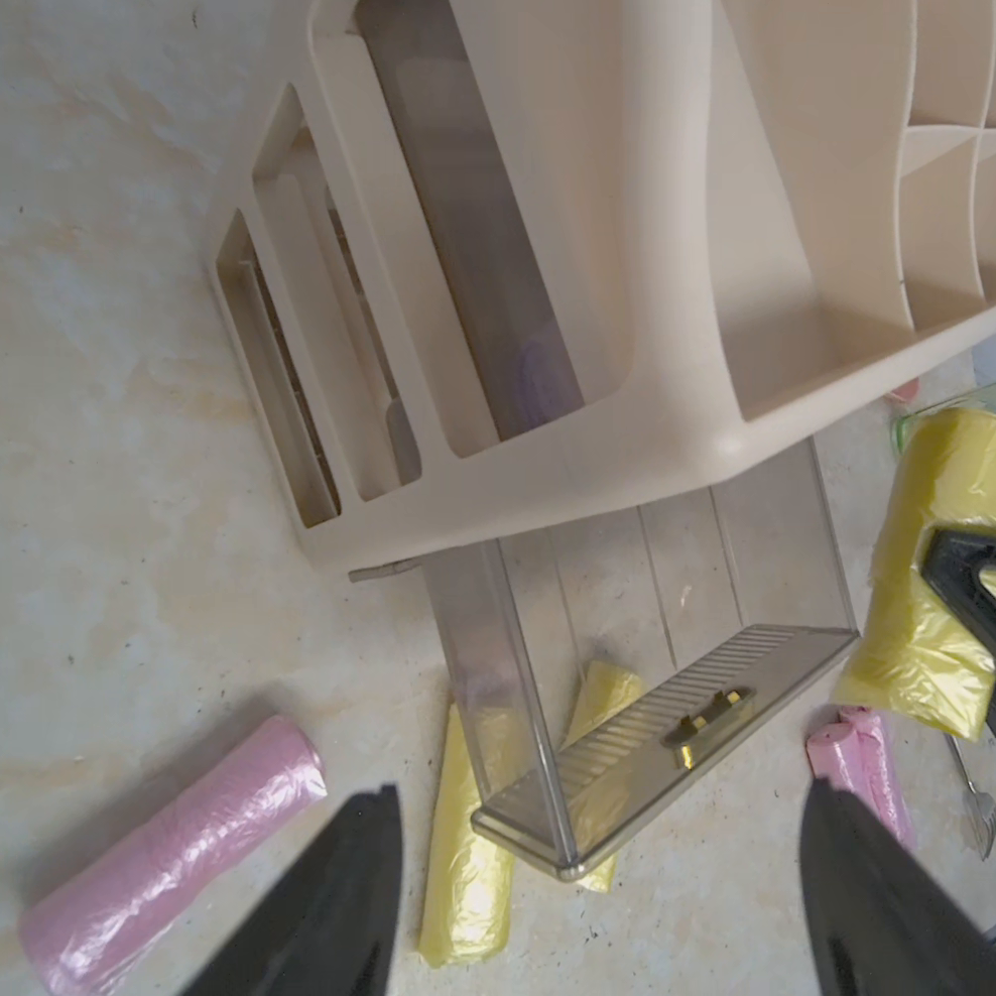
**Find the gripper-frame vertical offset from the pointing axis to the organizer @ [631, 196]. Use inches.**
2.7 in up

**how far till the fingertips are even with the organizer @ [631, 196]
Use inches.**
About 2.2 in

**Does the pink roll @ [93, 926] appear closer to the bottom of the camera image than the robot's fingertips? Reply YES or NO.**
YES

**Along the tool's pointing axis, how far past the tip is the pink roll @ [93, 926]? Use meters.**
About 0.069 m

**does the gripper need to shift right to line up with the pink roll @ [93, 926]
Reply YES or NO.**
NO

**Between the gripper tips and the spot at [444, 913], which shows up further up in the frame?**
The gripper tips

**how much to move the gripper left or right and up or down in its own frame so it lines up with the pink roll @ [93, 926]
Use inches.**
6.5 in to the left, 6.0 in down

